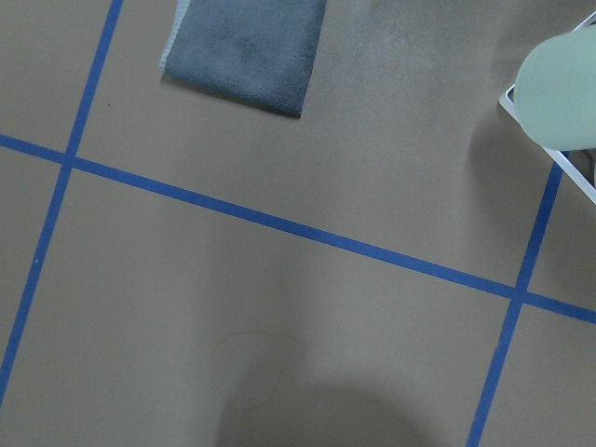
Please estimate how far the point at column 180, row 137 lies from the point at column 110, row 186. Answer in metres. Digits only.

0.075

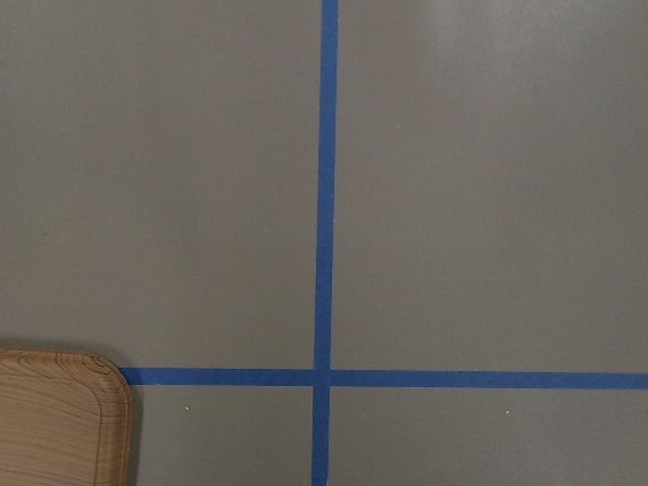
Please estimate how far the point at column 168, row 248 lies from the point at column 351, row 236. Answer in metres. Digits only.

0.108

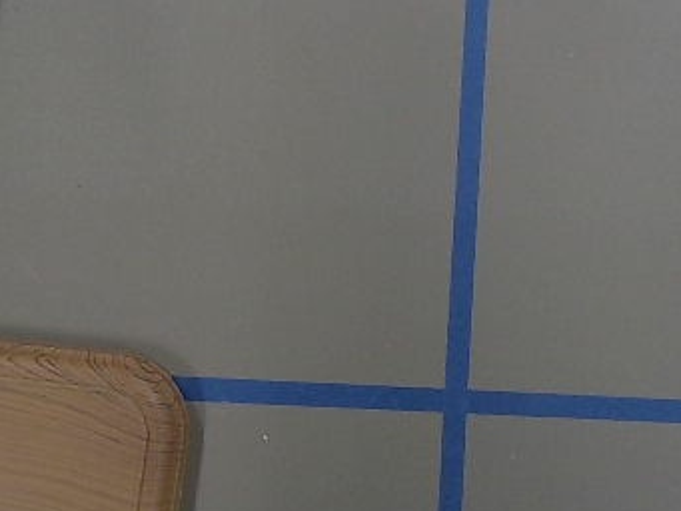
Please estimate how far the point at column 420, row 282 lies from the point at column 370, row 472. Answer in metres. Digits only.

0.081

